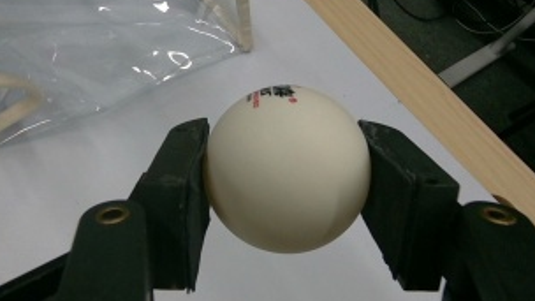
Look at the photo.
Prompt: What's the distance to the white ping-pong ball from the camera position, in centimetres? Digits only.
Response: 7.9

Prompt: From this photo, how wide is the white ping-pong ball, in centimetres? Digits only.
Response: 3.7

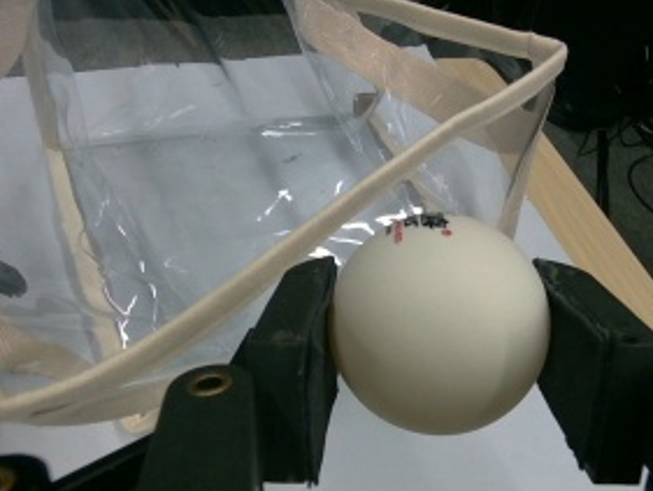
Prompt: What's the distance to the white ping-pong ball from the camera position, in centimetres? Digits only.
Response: 8.0

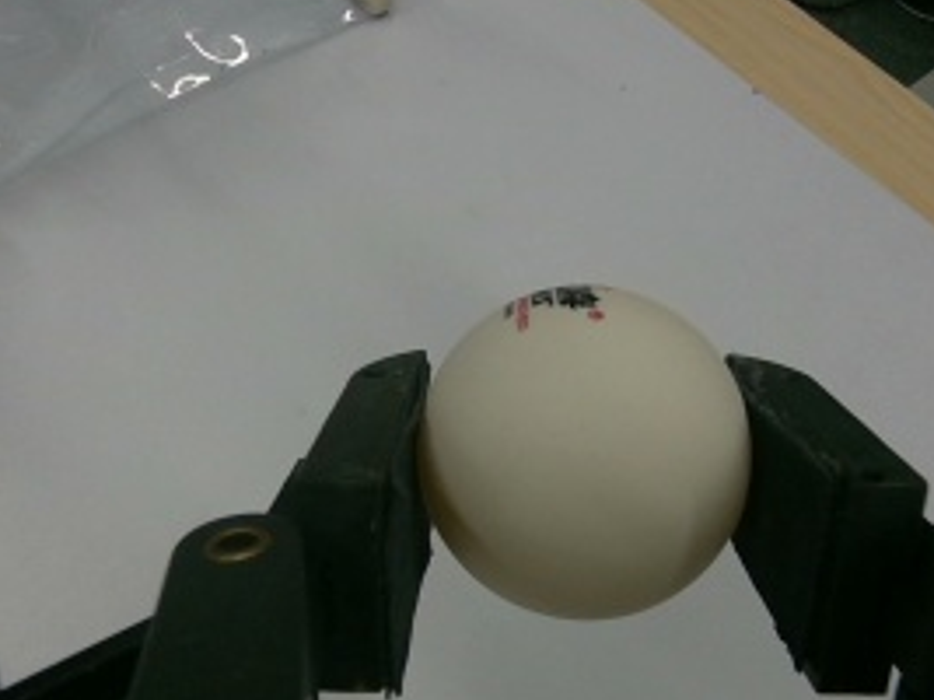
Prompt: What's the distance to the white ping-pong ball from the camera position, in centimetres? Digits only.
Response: 7.7

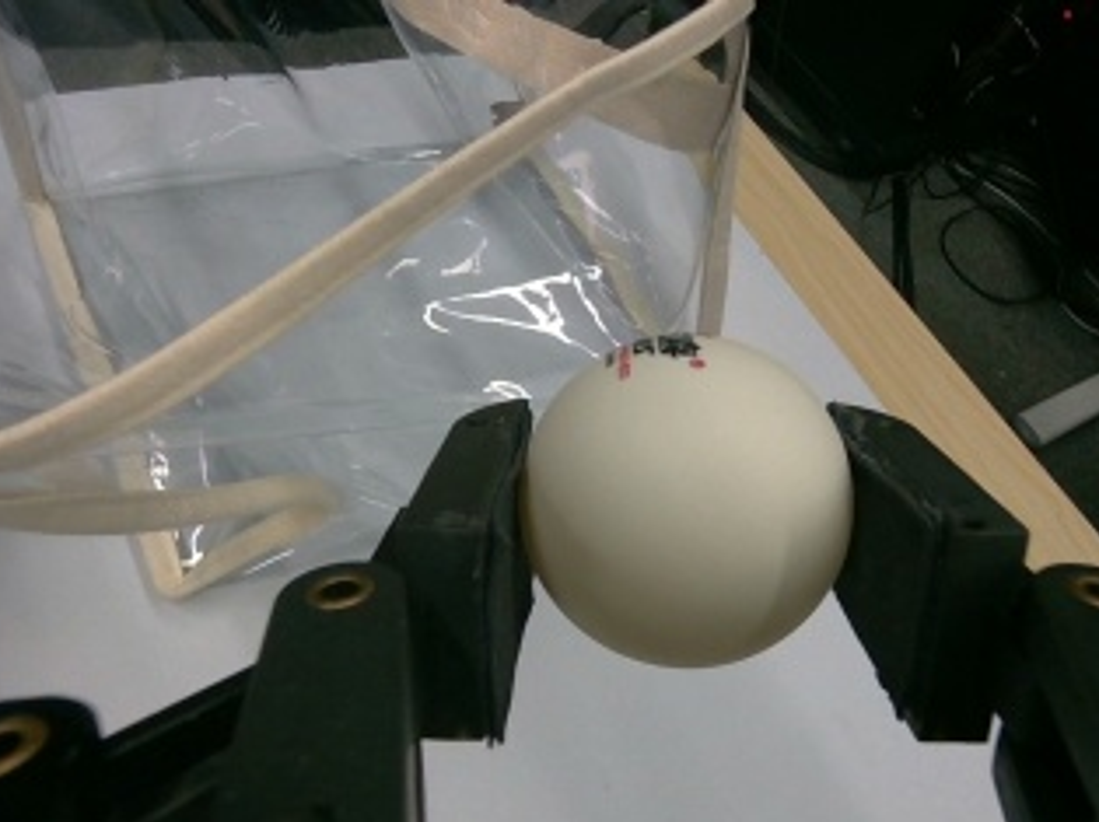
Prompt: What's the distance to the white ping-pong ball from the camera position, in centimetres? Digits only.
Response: 8.0

